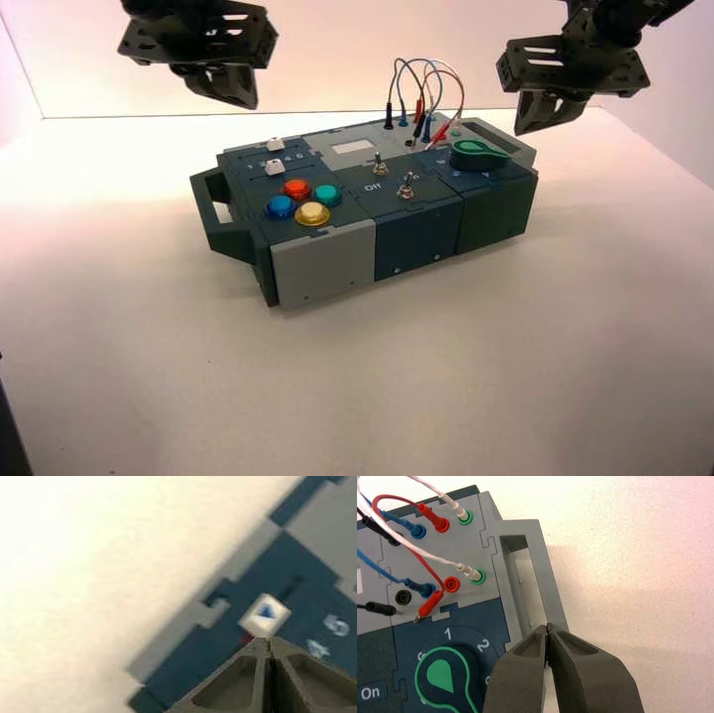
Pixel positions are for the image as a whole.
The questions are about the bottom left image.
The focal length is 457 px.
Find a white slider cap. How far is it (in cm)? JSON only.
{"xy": [265, 614], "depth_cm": 20.2}
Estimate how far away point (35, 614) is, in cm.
28.3
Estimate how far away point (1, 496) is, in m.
0.30
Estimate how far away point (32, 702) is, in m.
0.27
